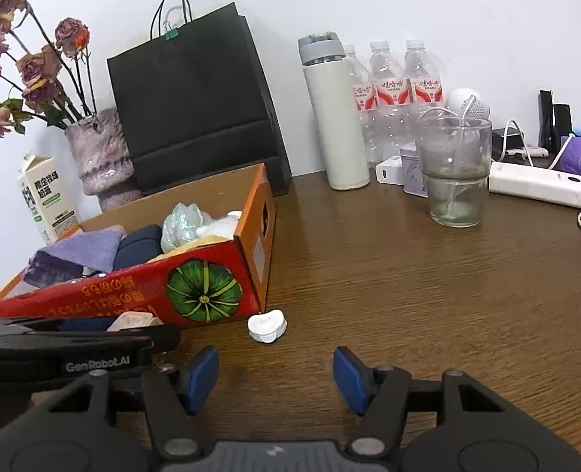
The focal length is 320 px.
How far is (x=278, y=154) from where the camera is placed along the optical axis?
0.474 metres

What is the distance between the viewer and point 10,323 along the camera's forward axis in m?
0.145

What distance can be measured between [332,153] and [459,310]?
29.8 cm

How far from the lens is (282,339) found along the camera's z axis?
211mm

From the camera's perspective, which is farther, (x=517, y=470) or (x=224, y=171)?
(x=224, y=171)

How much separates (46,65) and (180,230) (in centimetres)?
38.9

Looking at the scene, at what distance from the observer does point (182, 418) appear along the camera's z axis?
0.060 m

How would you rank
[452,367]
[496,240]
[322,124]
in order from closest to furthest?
[452,367], [496,240], [322,124]

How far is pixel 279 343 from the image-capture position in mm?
208

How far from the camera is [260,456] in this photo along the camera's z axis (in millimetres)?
48

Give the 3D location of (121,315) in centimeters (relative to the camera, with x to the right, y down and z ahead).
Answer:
(-13.5, 6.1, 22.5)

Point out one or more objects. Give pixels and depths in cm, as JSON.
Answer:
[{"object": "table", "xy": [403, 294], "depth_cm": 22.5}]

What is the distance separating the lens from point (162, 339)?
166mm

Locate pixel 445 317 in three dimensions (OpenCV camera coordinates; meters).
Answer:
(0.106, 0.052, 0.193)

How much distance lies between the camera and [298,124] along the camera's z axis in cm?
55.9

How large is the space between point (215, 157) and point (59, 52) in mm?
342

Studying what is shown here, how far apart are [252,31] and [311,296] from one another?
0.486 m

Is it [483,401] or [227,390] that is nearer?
[483,401]
